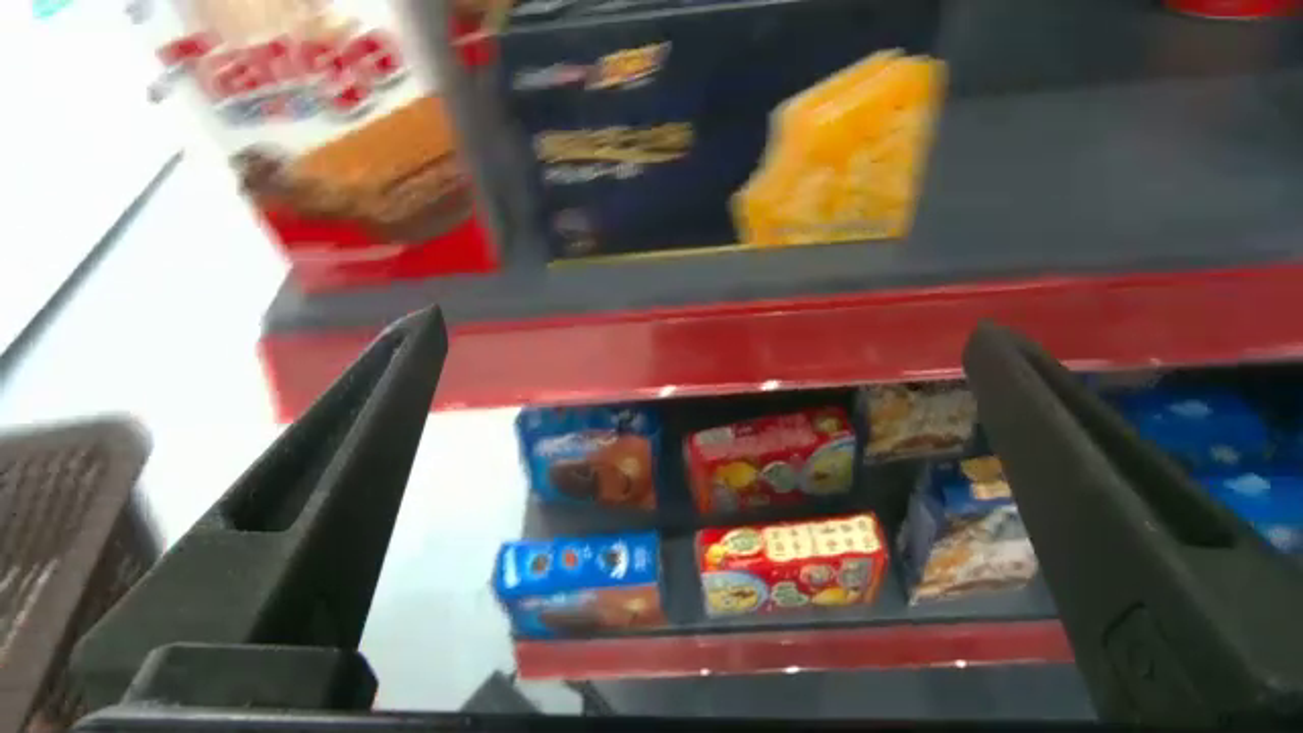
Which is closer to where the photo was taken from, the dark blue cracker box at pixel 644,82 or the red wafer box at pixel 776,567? The dark blue cracker box
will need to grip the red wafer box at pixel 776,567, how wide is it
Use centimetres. 7.8 centimetres
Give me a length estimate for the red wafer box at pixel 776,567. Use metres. 0.157 metres
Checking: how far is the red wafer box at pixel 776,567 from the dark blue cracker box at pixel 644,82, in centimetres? 44.1 centimetres
